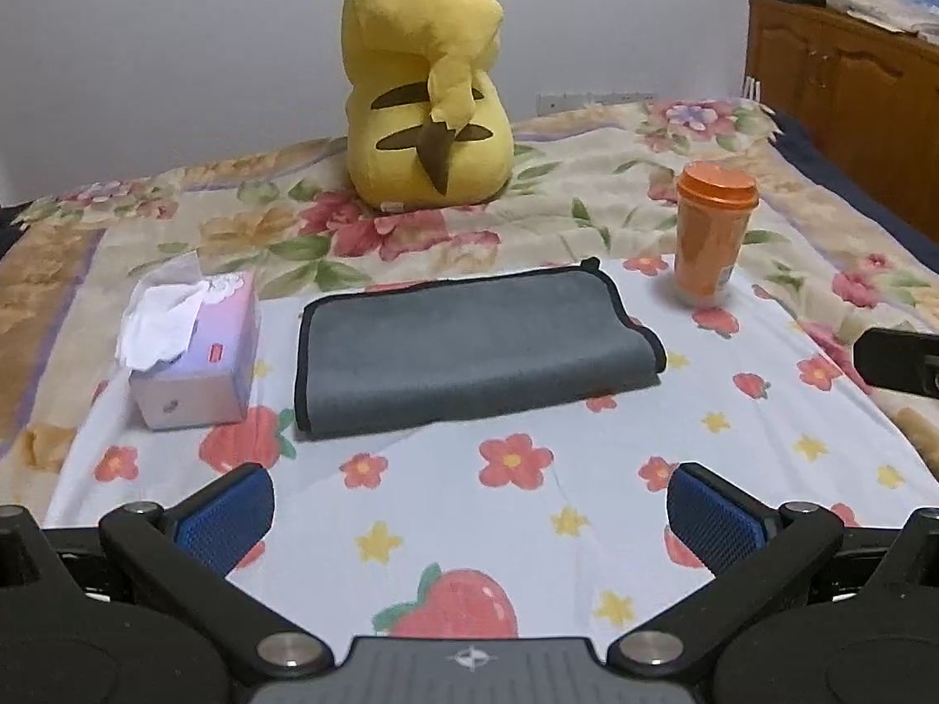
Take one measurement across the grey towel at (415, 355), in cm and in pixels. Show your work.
True size ≈ 29.7 cm
Endpoints: (297, 372), (634, 324)
Size in the image = √((634 - 297)² + (372 - 324)²) = 340 px
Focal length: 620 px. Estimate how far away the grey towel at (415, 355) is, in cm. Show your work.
Depth = focal length · true size / size in the image = 620 · 29.7 / 340 = 54.2 cm
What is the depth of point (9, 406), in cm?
47.8
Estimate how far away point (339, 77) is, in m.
1.63
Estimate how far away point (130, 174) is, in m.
1.63
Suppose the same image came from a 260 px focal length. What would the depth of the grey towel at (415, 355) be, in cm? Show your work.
Depth = focal length · true size / size in the image = 260 · 29.7 / 340 = 22.7 cm
